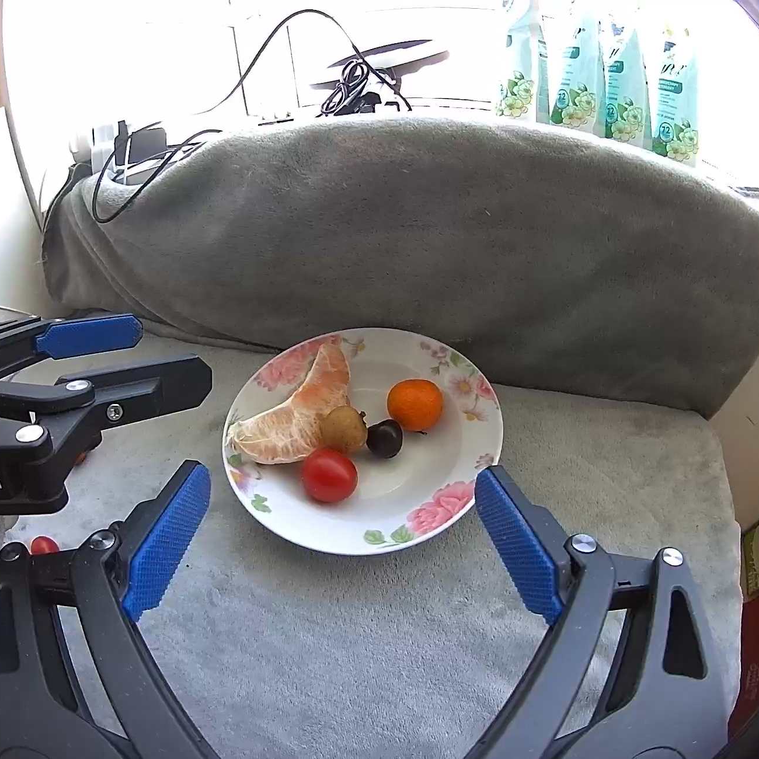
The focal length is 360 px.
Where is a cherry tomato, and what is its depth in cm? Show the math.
Position in the image: (329, 475)
Edge pixels: (302, 467), (356, 485)
Span in the image = sqrt((356 - 302)^2 + (485 - 467)^2) = 57 px
Real span: about 3.3 cm
Distance = focal length * real span / span in the image = 360 * 3.3 / 57 = 20.8 cm
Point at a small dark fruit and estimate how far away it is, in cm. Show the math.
Position in the image: (384, 438)
Edge pixels: (382, 457), (387, 419)
Span in the image = sqrt((387 - 382)^2 + (457 - 419)^2) = 38 px
Real span: about 2.4 cm
Distance = focal length * real span / span in the image = 360 * 2.4 / 38 = 22.7 cm
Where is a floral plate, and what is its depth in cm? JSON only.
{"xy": [417, 494], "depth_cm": 19.6}
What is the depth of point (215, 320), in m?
0.329
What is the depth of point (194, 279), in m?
0.293
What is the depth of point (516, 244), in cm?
19.2
